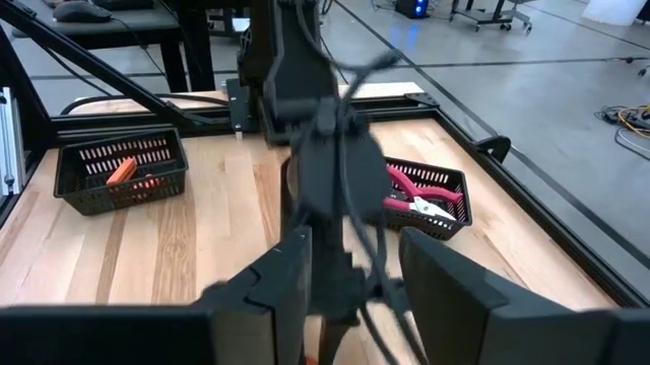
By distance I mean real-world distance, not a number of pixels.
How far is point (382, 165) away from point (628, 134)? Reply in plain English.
It comes to 3.49 metres.
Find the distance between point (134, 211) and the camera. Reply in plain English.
I'd say 0.45 metres.
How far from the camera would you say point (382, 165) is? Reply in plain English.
Close to 0.22 metres.
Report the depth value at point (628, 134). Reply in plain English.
Looks like 2.69 metres.
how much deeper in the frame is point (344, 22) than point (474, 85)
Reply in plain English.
Point (344, 22) sits 1.14 metres further back.
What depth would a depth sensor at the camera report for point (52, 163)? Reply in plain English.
Roughly 0.51 metres from the viewpoint.
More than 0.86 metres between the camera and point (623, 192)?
Yep.
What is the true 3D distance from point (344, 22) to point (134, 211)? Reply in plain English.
It comes to 4.41 metres.
